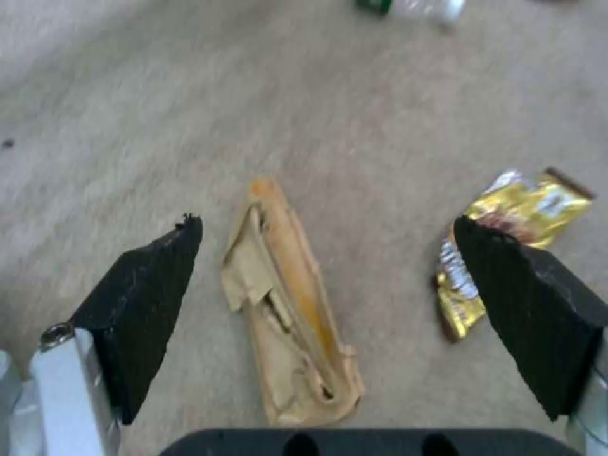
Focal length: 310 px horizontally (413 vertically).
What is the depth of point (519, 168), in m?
0.386
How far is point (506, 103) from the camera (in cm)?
42.4
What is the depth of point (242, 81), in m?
0.415
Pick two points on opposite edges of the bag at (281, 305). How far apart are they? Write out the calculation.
True span ~ 7.8 cm
Edge pixels: (245, 318), (325, 291)
Apparent span = sqrt((325 - 245)**2 + (318 - 291)**2) = 84 px
